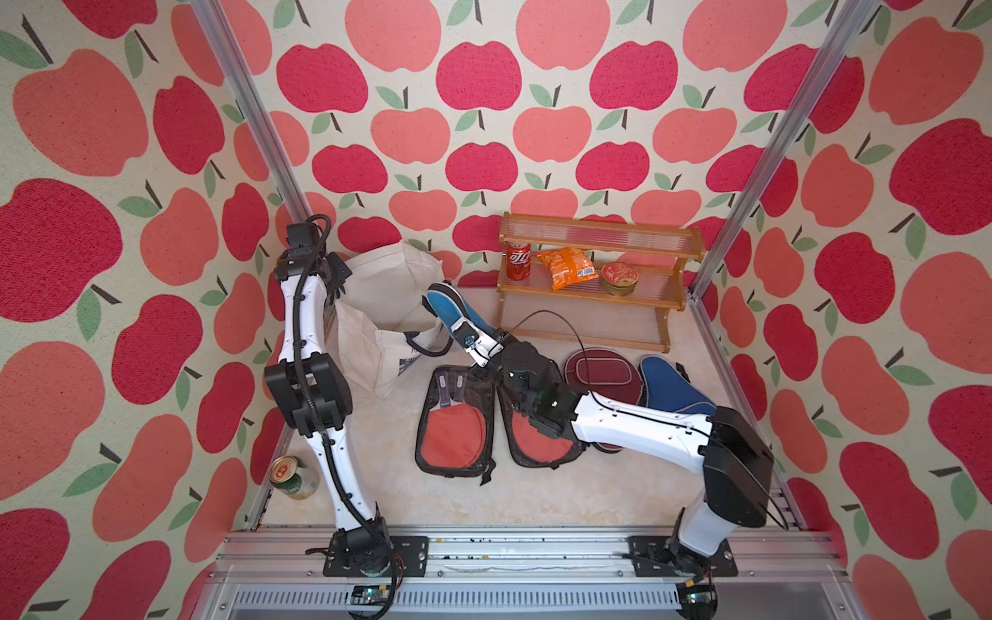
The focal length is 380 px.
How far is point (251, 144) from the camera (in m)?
0.87
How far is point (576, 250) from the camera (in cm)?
103.7
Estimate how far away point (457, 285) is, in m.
1.27
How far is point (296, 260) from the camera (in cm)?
68.4
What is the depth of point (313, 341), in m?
0.59
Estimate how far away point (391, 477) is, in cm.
86.5
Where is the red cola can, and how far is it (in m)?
(518, 253), 0.963 m
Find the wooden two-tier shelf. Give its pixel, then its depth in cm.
(577, 260), 101.4 cm
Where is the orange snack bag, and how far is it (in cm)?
(566, 267), 100.7 cm
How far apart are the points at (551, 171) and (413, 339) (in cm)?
56.2
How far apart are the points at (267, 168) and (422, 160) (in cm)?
37.1
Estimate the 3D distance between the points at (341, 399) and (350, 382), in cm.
42.7
